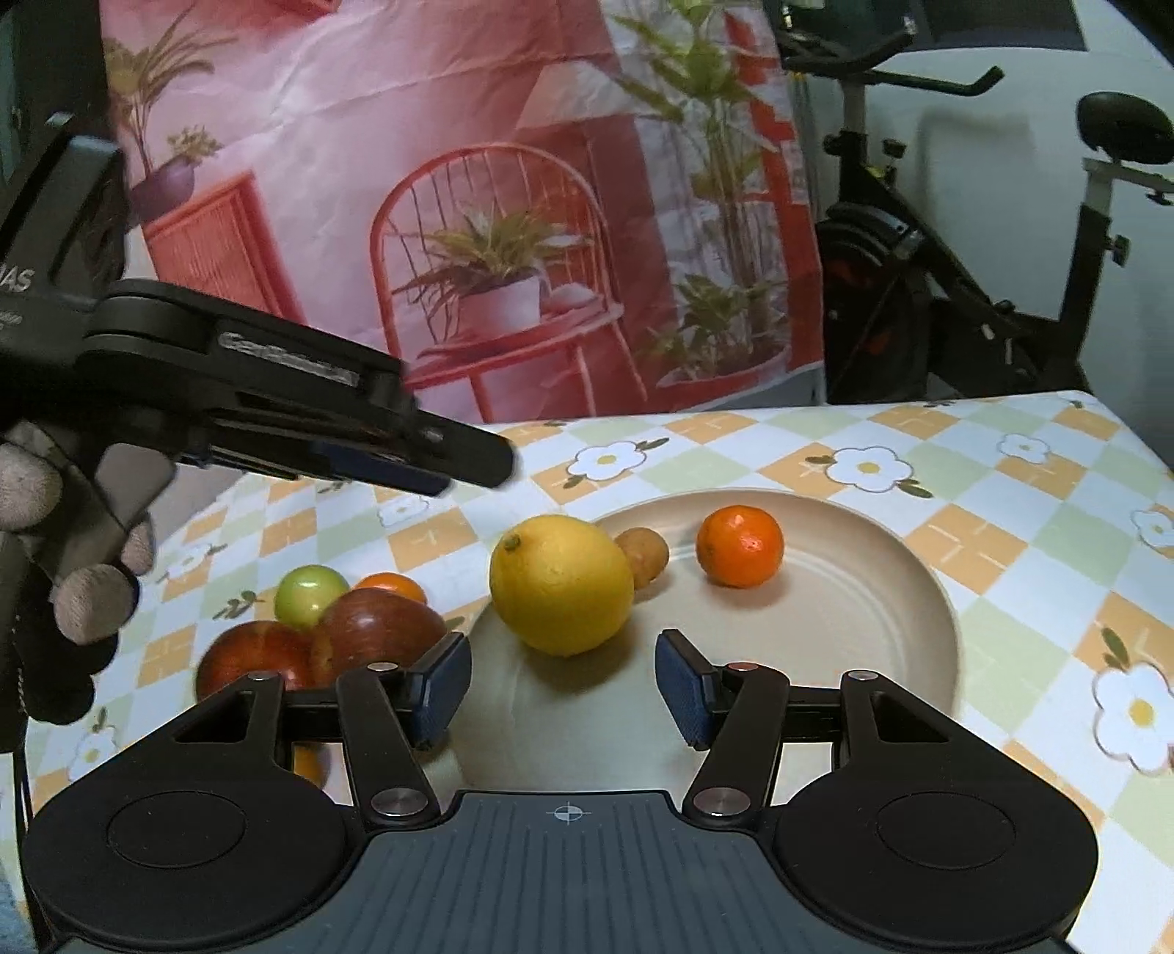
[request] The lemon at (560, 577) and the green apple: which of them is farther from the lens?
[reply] green apple
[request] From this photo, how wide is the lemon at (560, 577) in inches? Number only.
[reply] 2.3
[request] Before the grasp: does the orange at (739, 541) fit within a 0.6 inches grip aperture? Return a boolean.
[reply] false
